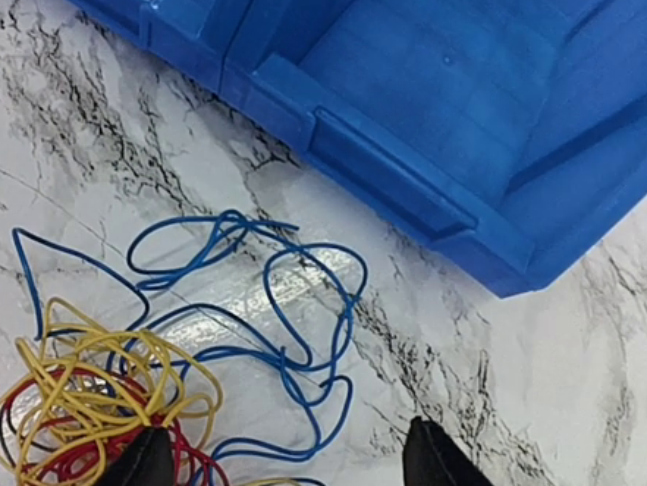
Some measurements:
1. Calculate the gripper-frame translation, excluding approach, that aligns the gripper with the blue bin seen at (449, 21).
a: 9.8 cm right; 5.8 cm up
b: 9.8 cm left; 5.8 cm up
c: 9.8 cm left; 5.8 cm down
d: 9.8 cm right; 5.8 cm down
a
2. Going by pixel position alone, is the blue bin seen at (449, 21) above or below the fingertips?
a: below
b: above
b
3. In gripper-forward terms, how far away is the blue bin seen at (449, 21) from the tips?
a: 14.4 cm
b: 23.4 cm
b
